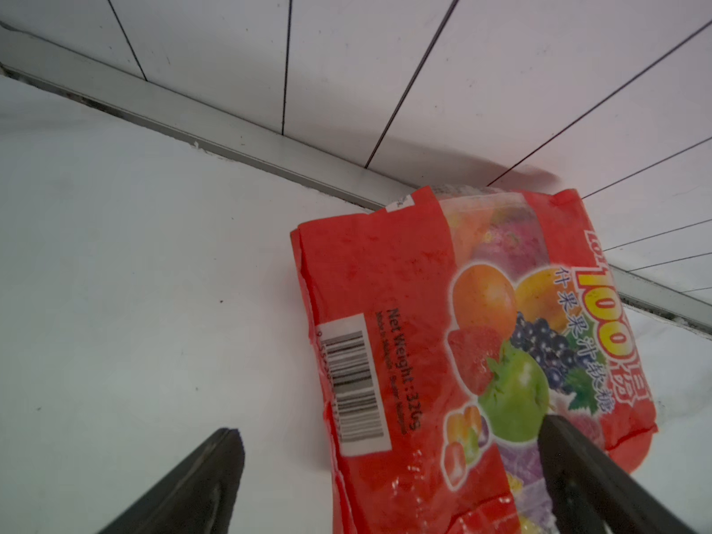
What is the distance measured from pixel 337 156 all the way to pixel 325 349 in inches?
4.40

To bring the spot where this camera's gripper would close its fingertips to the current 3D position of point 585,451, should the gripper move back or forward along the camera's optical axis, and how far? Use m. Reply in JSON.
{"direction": "back", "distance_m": 0.031}

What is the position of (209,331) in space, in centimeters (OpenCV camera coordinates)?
(-7.1, 3.0, 15.0)

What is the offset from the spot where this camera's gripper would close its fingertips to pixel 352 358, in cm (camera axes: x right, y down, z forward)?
(-0.6, -1.8, 2.0)

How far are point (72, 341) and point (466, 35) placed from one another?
0.196m

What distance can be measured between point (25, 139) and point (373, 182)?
167 mm

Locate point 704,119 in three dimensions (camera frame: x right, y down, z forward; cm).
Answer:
(13.9, -5.5, 11.2)

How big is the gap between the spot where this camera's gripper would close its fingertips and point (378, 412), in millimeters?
16

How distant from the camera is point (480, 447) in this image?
0.378ft

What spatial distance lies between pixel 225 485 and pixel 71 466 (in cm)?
9.7

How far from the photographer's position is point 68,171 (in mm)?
147

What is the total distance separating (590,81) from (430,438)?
0.139 metres

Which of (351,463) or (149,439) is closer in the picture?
(351,463)

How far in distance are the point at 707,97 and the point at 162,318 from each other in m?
0.239

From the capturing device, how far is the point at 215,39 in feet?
0.414

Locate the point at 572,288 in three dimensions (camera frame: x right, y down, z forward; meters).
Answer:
(0.104, 0.010, 0.138)

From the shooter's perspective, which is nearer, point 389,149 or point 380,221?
point 380,221

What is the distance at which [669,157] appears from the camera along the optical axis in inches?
5.19

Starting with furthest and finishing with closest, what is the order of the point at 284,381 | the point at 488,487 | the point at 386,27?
the point at 284,381, the point at 386,27, the point at 488,487

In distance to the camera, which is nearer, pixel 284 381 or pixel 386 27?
pixel 386 27

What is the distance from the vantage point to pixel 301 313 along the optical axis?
164 mm

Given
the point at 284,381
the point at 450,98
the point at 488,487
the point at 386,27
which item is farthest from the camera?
the point at 284,381

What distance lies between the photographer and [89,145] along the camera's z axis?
15.1cm

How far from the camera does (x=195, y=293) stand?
0.497 feet

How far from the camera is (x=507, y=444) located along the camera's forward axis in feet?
0.385

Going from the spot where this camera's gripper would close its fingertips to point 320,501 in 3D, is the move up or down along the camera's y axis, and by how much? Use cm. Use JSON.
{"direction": "down", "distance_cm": 5.8}

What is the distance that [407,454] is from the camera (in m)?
0.109
